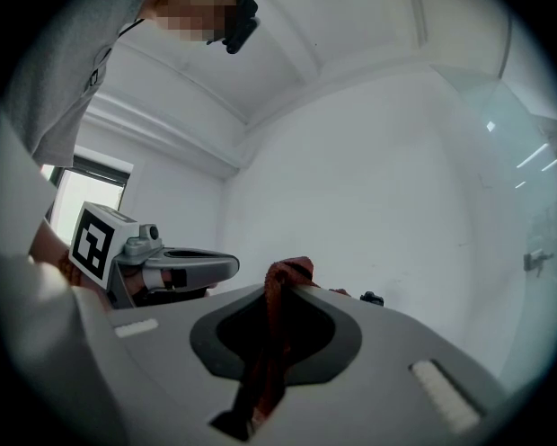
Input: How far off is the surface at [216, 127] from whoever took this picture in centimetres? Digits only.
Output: 162.9
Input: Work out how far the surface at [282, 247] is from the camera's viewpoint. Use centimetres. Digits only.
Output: 99.4
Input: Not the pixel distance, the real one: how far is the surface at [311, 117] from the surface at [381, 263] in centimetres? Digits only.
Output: 133.0
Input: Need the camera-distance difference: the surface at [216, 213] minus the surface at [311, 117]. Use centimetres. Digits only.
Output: 59.7
